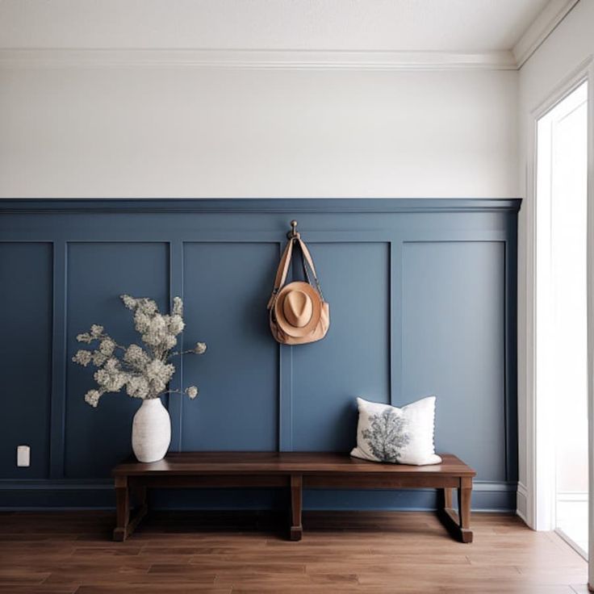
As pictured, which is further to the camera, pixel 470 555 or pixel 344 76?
pixel 344 76

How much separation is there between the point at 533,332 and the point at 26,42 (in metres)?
3.31

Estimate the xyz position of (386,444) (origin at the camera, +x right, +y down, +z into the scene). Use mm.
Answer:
(479, 791, 3105)

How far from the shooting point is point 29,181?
3.43 m

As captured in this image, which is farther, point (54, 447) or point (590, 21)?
point (54, 447)

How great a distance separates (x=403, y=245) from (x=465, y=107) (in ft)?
2.99

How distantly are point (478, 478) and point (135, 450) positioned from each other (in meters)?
1.99

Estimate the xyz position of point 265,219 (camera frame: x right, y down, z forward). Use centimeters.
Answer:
(-19, -46, 343)

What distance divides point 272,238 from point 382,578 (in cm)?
189

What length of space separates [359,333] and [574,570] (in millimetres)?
1578

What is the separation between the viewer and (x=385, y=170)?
11.3 ft

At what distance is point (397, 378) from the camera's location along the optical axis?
3404 millimetres

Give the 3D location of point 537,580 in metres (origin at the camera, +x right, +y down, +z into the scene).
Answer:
(1.07, 1.26, 2.58)

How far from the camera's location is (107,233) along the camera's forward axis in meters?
3.43

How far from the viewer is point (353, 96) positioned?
11.3 ft

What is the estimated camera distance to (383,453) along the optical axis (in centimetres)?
311

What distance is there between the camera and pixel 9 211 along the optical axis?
135 inches

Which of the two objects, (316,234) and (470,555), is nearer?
(470,555)

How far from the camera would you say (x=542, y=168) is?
126 inches

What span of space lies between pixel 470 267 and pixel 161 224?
6.06ft

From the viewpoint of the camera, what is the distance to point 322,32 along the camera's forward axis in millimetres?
3176
